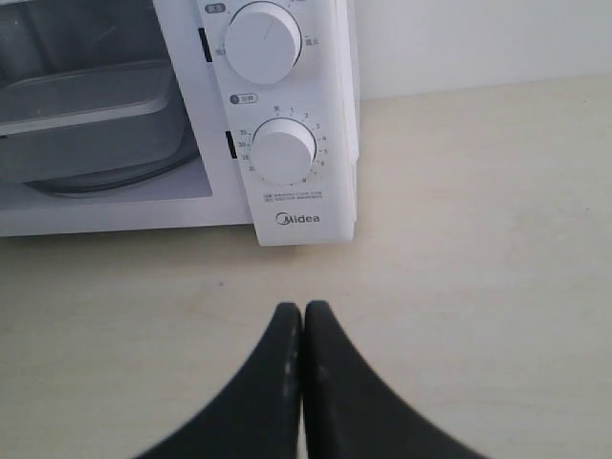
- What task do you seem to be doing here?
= I seem to be approaching a microwave, perhaps to operate it, though the exact task isn't clear.
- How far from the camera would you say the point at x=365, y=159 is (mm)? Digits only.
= 535
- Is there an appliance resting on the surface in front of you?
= Yes, there is.
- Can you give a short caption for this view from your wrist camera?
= A dark gripper points toward a white Midea microwave with two round knobs on a pale wooden surface.
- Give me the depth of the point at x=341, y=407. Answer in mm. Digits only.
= 72
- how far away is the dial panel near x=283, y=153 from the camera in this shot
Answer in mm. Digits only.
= 328
